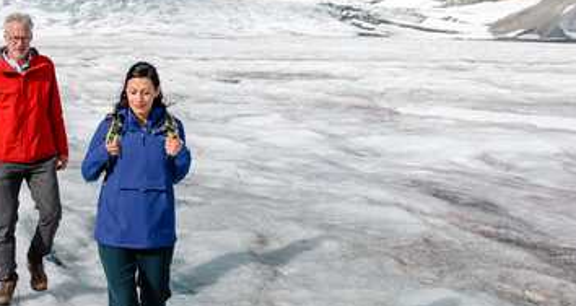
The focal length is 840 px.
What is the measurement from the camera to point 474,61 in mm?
40106

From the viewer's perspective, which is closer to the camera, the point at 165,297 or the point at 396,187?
the point at 165,297

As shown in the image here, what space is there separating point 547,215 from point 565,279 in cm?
263

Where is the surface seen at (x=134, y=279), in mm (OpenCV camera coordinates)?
(-823, 674, 4486)

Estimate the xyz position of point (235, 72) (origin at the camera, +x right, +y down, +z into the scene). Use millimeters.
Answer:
(-1936, -2948, 30668)

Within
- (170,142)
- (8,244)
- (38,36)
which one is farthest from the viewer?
(38,36)

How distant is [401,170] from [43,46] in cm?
4112

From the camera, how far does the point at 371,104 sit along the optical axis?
820 inches

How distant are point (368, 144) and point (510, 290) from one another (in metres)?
7.67

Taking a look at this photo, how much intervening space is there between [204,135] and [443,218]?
6.41 meters

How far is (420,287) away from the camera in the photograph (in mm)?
6958

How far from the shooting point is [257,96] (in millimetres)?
22197

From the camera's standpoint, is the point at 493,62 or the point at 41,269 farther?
the point at 493,62

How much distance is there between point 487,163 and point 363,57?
29.4 m

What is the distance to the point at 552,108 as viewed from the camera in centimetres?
2047

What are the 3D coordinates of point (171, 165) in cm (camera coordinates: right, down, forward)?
(-61, 6, 441)

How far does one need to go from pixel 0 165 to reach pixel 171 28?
244ft

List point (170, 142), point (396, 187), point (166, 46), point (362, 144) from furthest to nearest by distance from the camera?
point (166, 46), point (362, 144), point (396, 187), point (170, 142)

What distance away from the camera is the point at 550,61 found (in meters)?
41.0

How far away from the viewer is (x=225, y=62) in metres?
36.4

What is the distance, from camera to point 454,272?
24.2 feet

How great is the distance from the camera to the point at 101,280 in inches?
263

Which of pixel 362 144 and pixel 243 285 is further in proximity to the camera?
pixel 362 144
